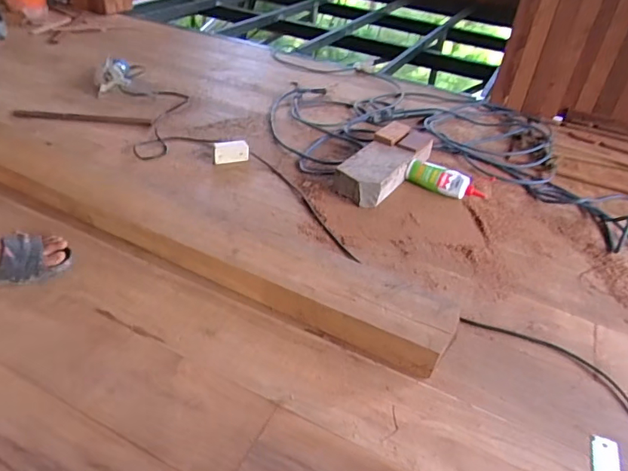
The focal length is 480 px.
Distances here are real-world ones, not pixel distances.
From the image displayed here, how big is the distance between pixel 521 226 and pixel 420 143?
39.0 centimetres

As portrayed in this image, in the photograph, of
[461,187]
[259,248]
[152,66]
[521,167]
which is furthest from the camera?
[152,66]

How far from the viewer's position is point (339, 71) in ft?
6.791

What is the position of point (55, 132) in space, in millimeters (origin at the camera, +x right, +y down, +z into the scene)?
(-772, -306, 1425)

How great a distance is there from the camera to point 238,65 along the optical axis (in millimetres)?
2027

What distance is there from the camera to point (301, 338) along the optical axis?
0.933m

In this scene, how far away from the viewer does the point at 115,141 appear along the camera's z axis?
4.761ft

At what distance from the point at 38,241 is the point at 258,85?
1118mm

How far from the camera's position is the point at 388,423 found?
2.631ft

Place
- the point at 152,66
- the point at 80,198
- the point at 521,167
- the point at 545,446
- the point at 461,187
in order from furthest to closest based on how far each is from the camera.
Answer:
the point at 152,66, the point at 521,167, the point at 461,187, the point at 80,198, the point at 545,446

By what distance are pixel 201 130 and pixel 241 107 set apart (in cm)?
22.0

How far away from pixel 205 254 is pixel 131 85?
1.033 m

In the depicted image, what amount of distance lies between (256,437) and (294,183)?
0.749m

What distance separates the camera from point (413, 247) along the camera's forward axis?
3.842ft

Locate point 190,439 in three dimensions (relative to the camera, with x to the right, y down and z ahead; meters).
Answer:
(-0.198, 0.326, 0.763)

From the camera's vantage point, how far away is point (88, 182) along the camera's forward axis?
3.768 feet

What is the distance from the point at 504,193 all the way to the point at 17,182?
1299 millimetres

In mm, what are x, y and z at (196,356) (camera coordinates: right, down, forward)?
(-216, 223, 880)

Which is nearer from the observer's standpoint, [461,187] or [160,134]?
[461,187]

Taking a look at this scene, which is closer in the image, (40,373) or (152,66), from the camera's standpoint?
(40,373)

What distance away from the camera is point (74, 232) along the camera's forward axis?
1.111 meters

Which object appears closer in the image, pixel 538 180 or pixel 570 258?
pixel 570 258

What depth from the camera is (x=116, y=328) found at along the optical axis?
92.1 cm
